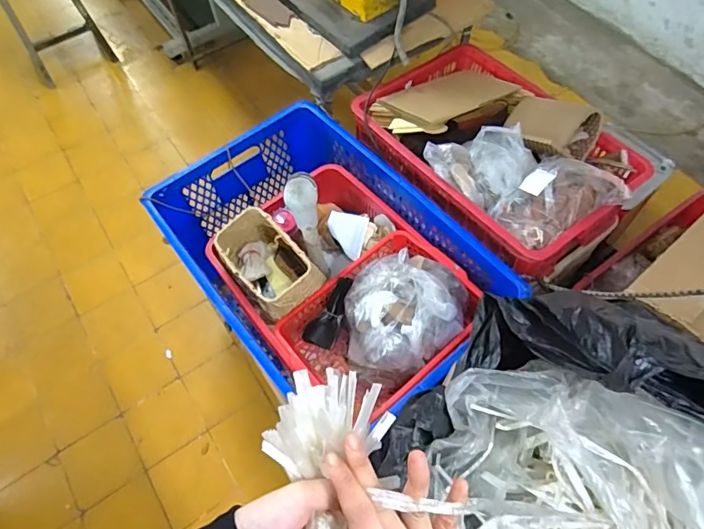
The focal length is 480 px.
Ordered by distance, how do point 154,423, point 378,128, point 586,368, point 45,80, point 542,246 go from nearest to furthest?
point 586,368 < point 542,246 < point 378,128 < point 154,423 < point 45,80

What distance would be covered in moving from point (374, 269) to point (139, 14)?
2.015 metres

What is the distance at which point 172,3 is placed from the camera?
6.569ft

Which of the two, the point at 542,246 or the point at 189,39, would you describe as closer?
the point at 542,246

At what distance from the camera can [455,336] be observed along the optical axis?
979 millimetres

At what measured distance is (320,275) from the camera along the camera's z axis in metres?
1.064

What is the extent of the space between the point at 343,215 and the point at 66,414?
104.6 centimetres

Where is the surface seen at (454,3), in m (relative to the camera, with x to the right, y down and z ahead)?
(0.267, -0.678, 1.245)

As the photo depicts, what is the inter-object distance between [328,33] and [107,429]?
129.1 cm

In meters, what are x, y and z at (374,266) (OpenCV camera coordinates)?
(0.051, 0.005, 1.066)

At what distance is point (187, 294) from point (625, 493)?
4.523 ft

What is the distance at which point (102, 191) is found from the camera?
1.829 meters

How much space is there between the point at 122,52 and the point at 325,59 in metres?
1.495

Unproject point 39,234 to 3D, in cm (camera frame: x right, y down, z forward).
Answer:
(-111.9, -10.6, 171.6)

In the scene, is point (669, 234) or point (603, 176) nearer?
point (603, 176)

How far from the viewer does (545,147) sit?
104.8cm

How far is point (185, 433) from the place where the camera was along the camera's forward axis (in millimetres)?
1479

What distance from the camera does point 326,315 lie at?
1.116 metres

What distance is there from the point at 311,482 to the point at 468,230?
825 mm

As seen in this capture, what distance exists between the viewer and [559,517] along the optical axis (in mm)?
574

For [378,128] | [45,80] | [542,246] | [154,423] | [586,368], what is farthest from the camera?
[45,80]

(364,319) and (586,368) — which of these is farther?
(364,319)

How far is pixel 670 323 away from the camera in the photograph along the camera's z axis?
0.843 metres
